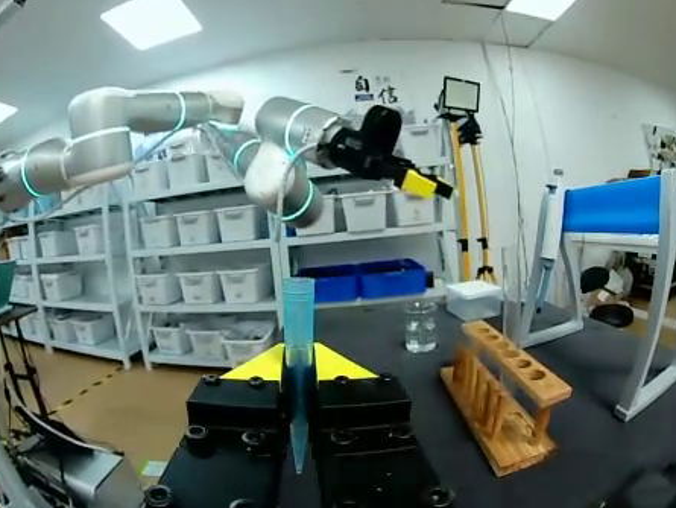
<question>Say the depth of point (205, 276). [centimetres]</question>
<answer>205.6 centimetres</answer>
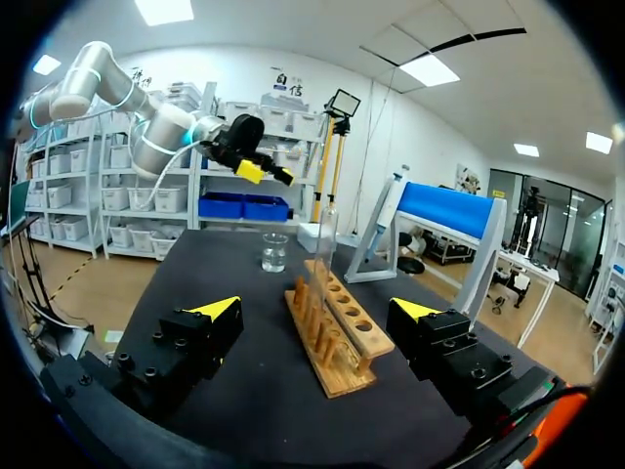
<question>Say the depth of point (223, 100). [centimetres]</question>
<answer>186.3 centimetres</answer>
